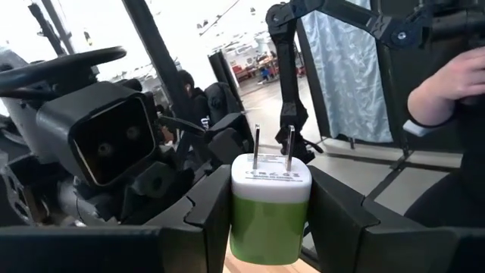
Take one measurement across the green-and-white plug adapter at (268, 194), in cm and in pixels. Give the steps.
Actual span ≈ 2.8 cm
Edge pixels: (233, 194), (309, 196)
Span in the image = √((309 - 233)² + (196 - 194)²) = 76 px
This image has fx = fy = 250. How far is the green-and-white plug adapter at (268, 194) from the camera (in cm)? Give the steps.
Depth = focal length × actual span / span in the image = 250 × 2.8 / 76 = 9.2 cm
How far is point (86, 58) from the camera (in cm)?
15.8
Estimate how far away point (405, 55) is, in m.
1.739
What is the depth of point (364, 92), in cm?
223.4
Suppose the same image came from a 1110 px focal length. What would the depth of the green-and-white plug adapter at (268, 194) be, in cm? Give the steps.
Depth = focal length × actual span / span in the image = 1110 × 2.8 / 76 = 40.9 cm
